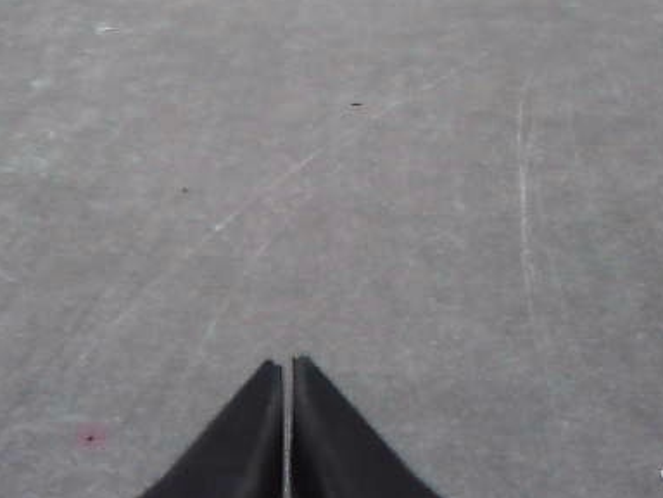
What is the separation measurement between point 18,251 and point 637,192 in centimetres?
28.7

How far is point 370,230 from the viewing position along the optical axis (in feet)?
1.142

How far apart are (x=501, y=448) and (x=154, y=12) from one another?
408 millimetres

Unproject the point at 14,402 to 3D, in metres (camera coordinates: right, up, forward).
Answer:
(-0.105, -0.051, 0.259)

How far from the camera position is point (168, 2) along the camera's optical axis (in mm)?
560

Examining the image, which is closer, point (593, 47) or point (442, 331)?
point (442, 331)

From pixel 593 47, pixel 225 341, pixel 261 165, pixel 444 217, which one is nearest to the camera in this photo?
pixel 225 341

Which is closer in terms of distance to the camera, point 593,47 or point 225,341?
point 225,341

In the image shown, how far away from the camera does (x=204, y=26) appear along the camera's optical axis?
1.737ft

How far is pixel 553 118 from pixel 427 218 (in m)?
0.133

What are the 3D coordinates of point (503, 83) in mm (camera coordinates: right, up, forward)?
(104, 101, 478)

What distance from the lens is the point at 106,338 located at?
0.935ft

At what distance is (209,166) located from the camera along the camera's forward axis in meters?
0.383

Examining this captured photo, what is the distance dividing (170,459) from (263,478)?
0.167 meters

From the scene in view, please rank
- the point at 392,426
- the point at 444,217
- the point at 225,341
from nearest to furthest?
the point at 392,426 → the point at 225,341 → the point at 444,217

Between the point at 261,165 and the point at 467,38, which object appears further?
the point at 467,38

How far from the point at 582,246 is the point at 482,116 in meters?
0.121

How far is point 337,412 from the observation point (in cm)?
10.6

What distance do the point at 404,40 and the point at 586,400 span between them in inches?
12.47

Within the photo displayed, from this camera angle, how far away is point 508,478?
0.250 metres

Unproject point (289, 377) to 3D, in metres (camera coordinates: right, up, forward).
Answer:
(-0.014, -0.042, 0.257)

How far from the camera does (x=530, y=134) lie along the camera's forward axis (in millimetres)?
428

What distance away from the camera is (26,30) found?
508 millimetres
